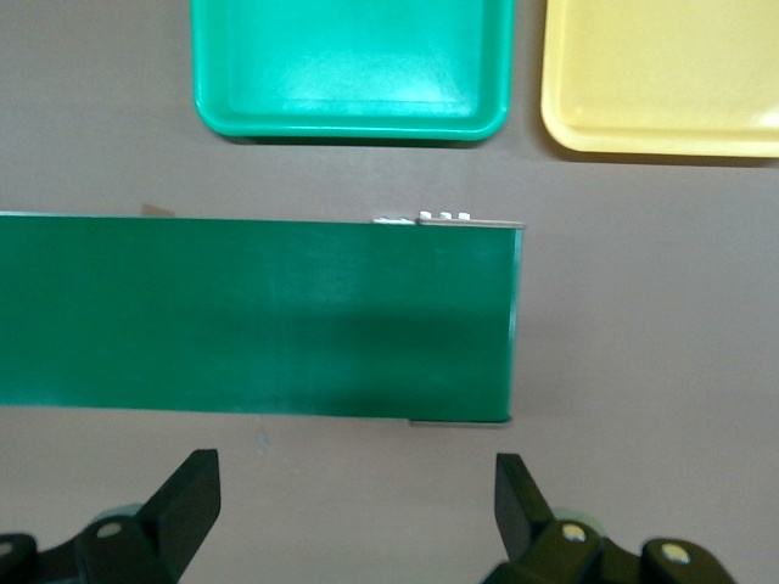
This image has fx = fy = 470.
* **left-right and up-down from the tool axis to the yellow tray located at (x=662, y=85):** Right by 0.24 metres, then up by 0.21 metres.
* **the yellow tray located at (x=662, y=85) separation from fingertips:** 0.41 metres.
